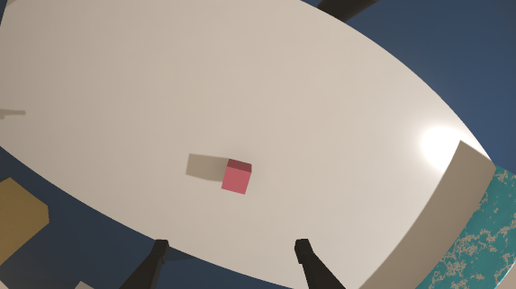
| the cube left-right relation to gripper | right |
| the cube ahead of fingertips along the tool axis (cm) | 26.3 |
